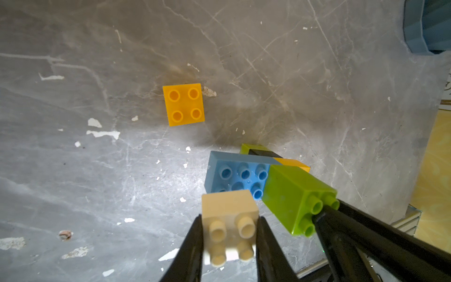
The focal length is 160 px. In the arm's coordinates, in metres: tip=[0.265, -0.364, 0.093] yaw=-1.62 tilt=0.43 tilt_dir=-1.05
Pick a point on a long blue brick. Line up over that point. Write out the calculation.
Long blue brick: pixel (235, 171)
Where the gripper would land: (226, 226)
Error right in the picture: about 0.018 m
Error up in the picture: about 0.020 m
Picture right, in the arm's axes = (cos(yaw), sin(yaw)) = (cos(-1.62), sin(-1.62)) = (-0.049, -0.999)
Picture up, in the arm's axes = (-sin(yaw), cos(yaw)) = (0.999, -0.049)
Move = error right * picture right + error up * picture up = 0.018 * (-0.049, -0.999) + 0.020 * (0.999, -0.049) = (0.019, -0.019) m
Goal = tip + move = (0.265, -0.364) + (0.019, -0.019) = (0.284, -0.383) m
Distance to move = sqrt(0.019^2 + (-0.019)^2) = 0.027 m
Lined up to begin with (within 0.02 m)? 0.027 >= 0.02, so no
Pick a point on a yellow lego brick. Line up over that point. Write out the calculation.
Yellow lego brick: pixel (184, 101)
Where the gripper would land: (226, 226)
Error right in the picture: about -0.012 m
Error up in the picture: about 0.068 m
Picture right, in the arm's axes = (cos(yaw), sin(yaw)) = (cos(-1.62), sin(-1.62)) = (-0.049, -0.999)
Picture up, in the arm's axes = (-sin(yaw), cos(yaw)) = (0.999, -0.049)
Move = error right * picture right + error up * picture up = -0.012 * (-0.049, -0.999) + 0.068 * (0.999, -0.049) = (0.069, 0.009) m
Goal = tip + move = (0.265, -0.364) + (0.069, 0.009) = (0.334, -0.355) m
Distance to move = sqrt(0.069^2 + 0.009^2) = 0.070 m
Lined up to begin with (within 0.02 m)? 0.070 >= 0.02, so no
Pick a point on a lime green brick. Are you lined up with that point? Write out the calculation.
Lime green brick: pixel (296, 195)
Where the gripper would land: (226, 226)
Error right in the picture: about 0.045 m
Error up in the picture: about 0.014 m
Picture right, in the arm's axes = (cos(yaw), sin(yaw)) = (cos(-1.62), sin(-1.62)) = (-0.049, -0.999)
Picture up, in the arm's axes = (-sin(yaw), cos(yaw)) = (0.999, -0.049)
Move = error right * picture right + error up * picture up = 0.045 * (-0.049, -0.999) + 0.014 * (0.999, -0.049) = (0.012, -0.046) m
Goal = tip + move = (0.265, -0.364) + (0.012, -0.046) = (0.277, -0.410) m
Distance to move = sqrt(0.012^2 + (-0.046)^2) = 0.048 m
Lined up (within 0.02 m)? 0.048 >= 0.02, so no
